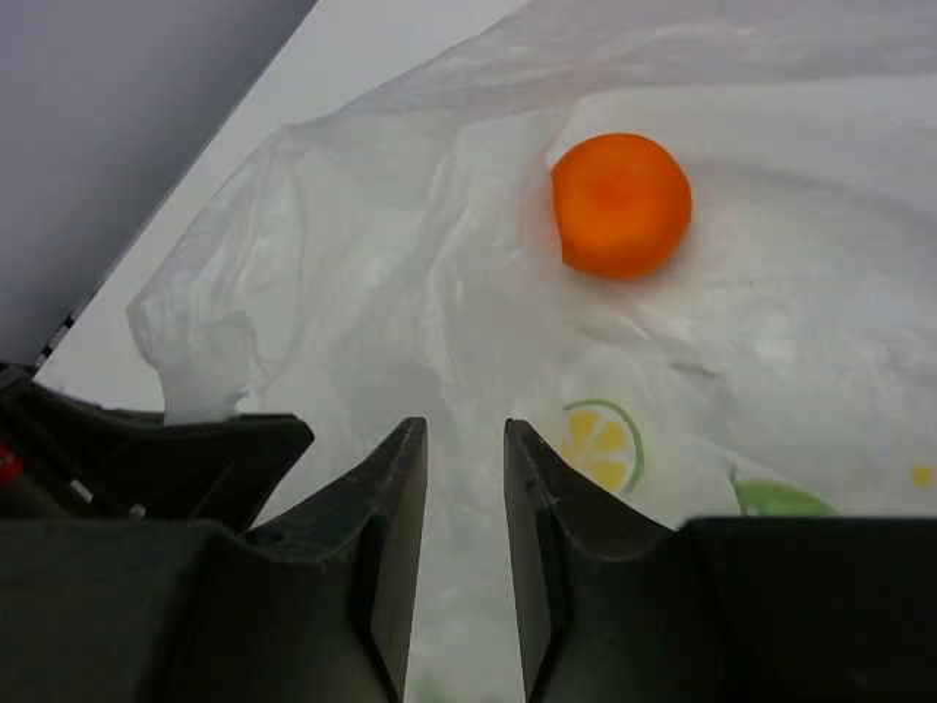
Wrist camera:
end effector to the bag near 369,279 axial: 0.195 m
the bag near 369,279 horizontal side vs hand: left
